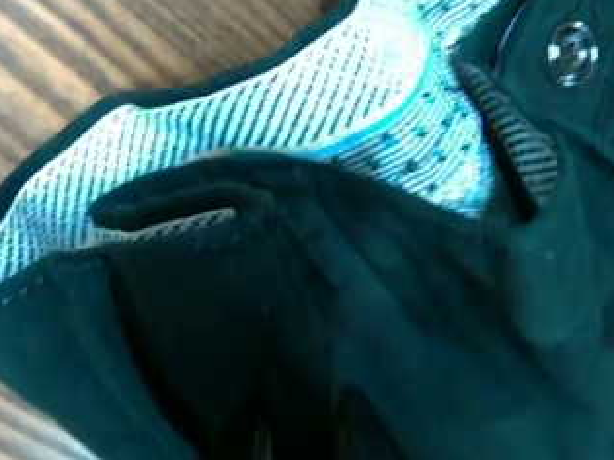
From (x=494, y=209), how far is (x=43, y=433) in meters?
0.115

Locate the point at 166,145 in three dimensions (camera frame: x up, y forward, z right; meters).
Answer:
(0.016, 0.115, -0.026)

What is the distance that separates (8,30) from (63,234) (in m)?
0.038

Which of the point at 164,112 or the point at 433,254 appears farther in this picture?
the point at 433,254

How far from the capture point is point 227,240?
12.5 cm

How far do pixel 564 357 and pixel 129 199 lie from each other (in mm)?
125

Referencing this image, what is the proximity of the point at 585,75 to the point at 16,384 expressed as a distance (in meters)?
0.143

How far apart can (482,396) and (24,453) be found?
0.114 meters

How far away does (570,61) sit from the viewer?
0.145 meters

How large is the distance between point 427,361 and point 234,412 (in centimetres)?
8.6

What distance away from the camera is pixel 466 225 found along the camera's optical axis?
13.6 centimetres

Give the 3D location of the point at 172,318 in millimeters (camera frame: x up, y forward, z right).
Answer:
(-18, 129, -27)

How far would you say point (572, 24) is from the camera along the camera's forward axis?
14.2 centimetres

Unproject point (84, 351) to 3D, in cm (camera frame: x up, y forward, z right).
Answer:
(-2.3, 12.3, -4.3)

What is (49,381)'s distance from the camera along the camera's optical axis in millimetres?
126

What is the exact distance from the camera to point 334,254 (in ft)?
0.448

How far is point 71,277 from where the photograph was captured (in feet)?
0.387

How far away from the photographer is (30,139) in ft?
0.392

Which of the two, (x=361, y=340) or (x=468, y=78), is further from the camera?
(x=361, y=340)

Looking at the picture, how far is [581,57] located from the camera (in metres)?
0.146
